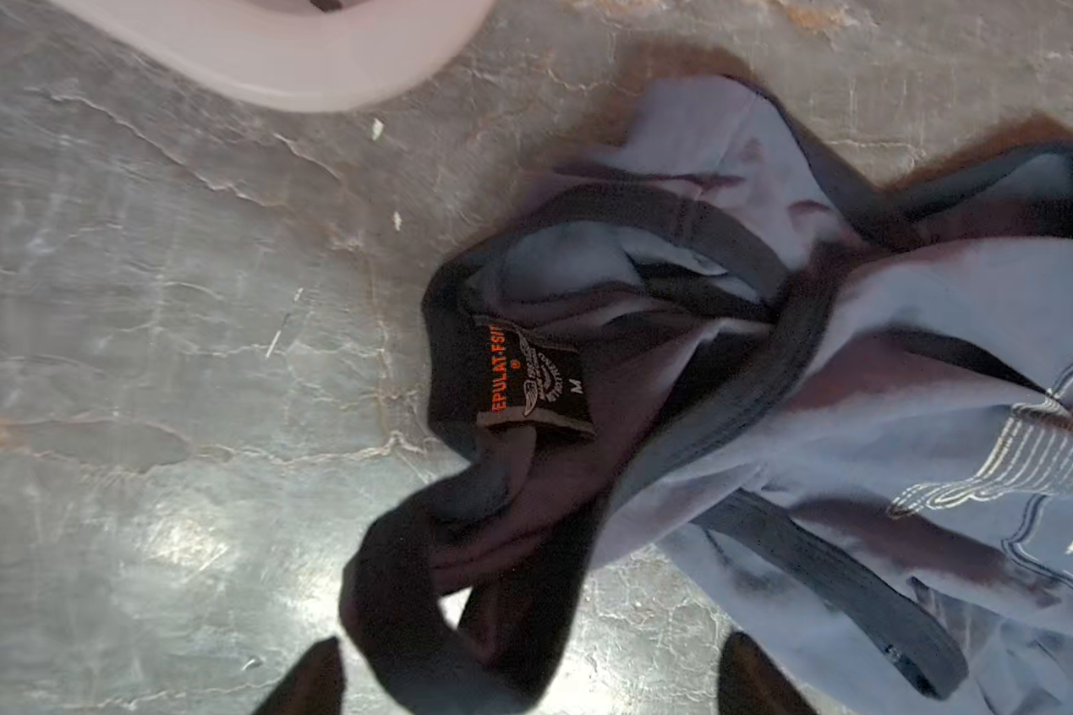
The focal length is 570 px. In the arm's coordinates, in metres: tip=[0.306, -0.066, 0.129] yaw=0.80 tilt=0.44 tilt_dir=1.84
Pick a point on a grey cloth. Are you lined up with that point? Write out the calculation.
Grey cloth: pixel (1042, 349)
Where the gripper would land: (458, 458)
Offset right in the picture ≈ 0.211 m
Offset up in the picture ≈ 0.037 m
Picture right, in the arm's axes = (cos(yaw), sin(yaw)) = (cos(0.80), sin(0.80)) = (0.697, 0.717)
Picture up, in the arm's axes = (-sin(yaw), cos(yaw)) = (-0.717, 0.697)
Move = offset right × picture right + offset up × picture up = 0.211 × (0.697, 0.717) + 0.037 × (-0.717, 0.697) = (0.121, 0.177) m
Goal = tip + move = (0.306, -0.066) + (0.121, 0.177) = (0.427, 0.111) m
Length of the move = √(0.121² + 0.177²) = 0.214 m
Lined up (within 0.02 m)? 0.214 ≥ 0.02, so no
